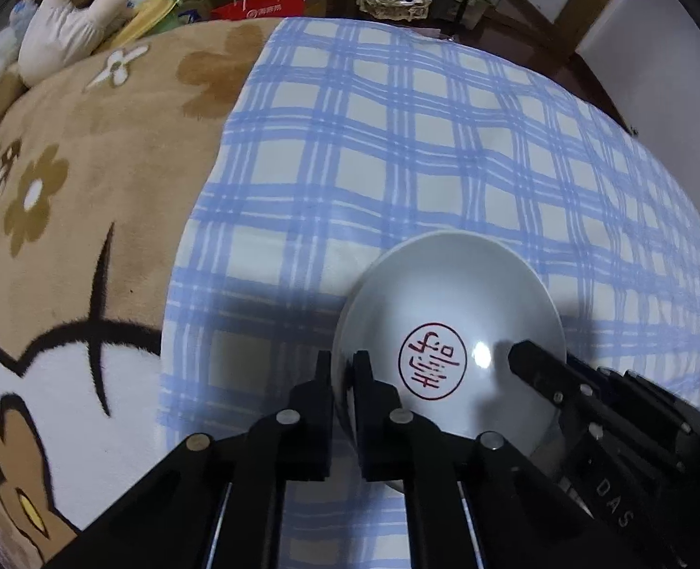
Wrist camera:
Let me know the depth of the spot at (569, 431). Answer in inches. I'd say 3.1 in.
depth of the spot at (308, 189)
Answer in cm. Maybe 15.3 cm.
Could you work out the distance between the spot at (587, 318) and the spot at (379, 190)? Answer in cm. Estimated: 17.4 cm.
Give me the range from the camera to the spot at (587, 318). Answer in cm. Estimated at 15.9 cm.
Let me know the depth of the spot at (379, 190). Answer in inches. It's about 6.3 in away.
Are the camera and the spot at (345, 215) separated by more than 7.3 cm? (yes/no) yes
